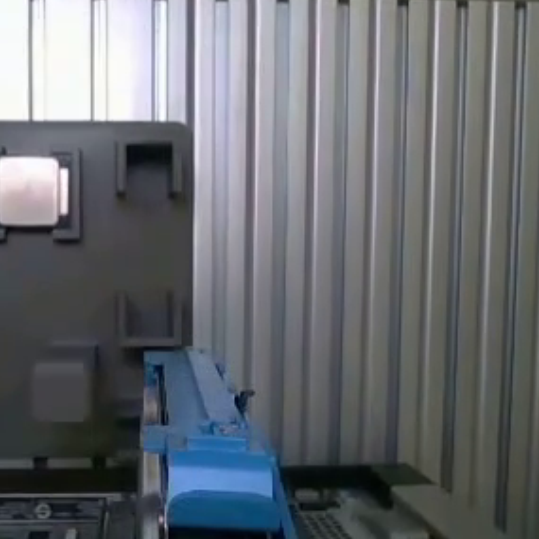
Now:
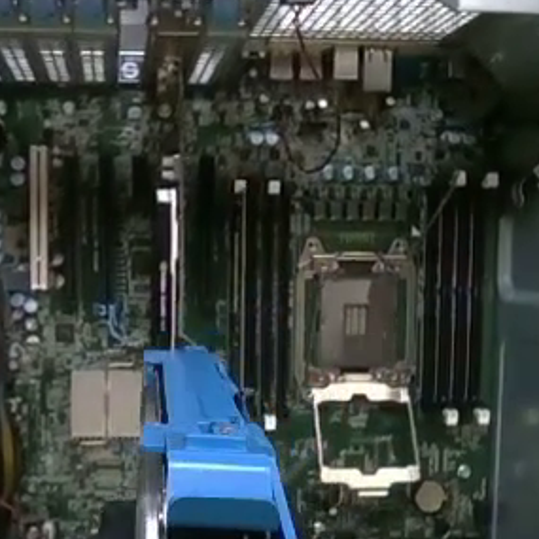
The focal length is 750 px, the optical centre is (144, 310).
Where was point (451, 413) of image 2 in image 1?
out of view
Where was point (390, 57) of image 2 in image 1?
hidden
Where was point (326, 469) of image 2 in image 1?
out of view
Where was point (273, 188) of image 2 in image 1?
out of view
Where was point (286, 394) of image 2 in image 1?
out of view
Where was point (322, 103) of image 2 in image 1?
out of view
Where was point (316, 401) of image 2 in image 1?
out of view
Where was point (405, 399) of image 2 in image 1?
out of view
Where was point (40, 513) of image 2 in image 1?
out of view
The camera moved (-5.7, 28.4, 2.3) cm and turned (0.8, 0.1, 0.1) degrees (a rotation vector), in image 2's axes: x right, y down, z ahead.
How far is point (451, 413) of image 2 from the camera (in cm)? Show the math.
Same point in image 1: out of view, so can't triangulate
Depth ≈ 45.8 cm
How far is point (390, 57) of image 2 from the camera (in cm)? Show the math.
Same point in image 1: hidden, so can't triangulate
Depth ≈ 42.7 cm
